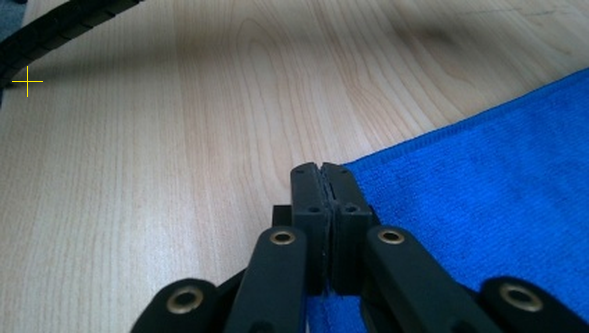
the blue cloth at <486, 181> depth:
15 centimeters.
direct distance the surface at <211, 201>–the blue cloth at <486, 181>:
13 centimeters.
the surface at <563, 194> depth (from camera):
15 centimeters.
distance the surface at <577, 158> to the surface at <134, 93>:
24 centimeters.
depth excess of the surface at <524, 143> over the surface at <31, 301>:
6 centimeters.
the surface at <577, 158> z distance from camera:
17 centimeters.
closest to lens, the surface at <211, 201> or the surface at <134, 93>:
The surface at <211, 201>.
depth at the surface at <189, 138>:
15 centimeters.
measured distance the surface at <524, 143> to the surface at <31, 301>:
24 centimeters.
